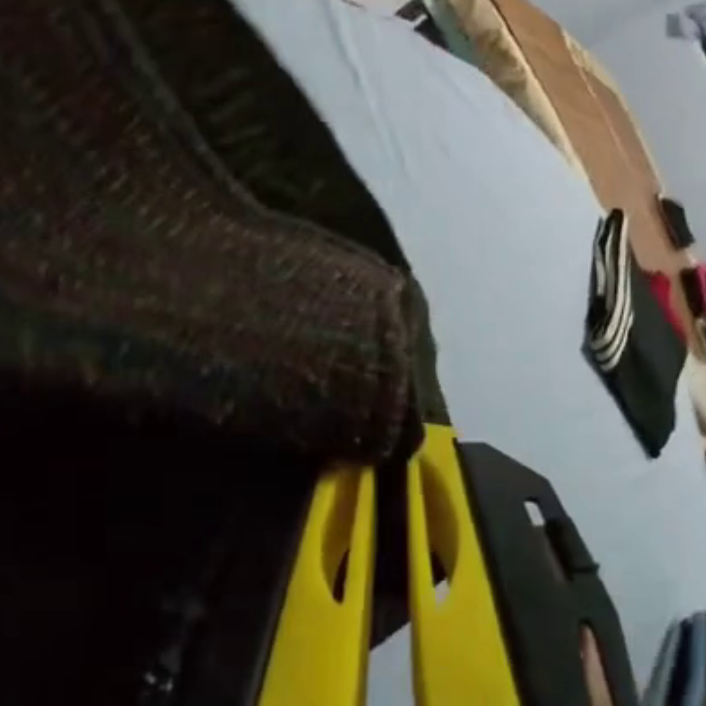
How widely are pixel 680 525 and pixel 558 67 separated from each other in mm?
1869

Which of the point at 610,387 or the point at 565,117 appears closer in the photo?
the point at 610,387

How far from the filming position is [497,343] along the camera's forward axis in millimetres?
499

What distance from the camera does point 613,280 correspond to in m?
0.687

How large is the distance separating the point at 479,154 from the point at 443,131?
6.3 centimetres

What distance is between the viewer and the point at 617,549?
0.525 m

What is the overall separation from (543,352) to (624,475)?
0.708 ft

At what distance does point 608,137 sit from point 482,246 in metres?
1.892

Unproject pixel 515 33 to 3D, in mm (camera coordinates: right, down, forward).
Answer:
(557, -1200, 1634)

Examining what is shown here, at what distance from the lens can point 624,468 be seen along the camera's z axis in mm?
596

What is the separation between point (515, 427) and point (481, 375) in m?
0.063

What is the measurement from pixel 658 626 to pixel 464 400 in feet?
1.535

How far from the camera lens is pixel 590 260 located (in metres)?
0.736

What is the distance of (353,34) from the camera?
54.3 centimetres

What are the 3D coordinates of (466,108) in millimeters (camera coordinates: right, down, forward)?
(146, -337, 646)

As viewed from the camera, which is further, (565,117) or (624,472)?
(565,117)

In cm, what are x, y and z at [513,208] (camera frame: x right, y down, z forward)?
(20.1, -19.0, 62.3)

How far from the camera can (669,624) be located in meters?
0.563

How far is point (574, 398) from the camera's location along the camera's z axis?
563mm

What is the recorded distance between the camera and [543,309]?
0.585 m

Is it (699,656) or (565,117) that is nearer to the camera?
(699,656)
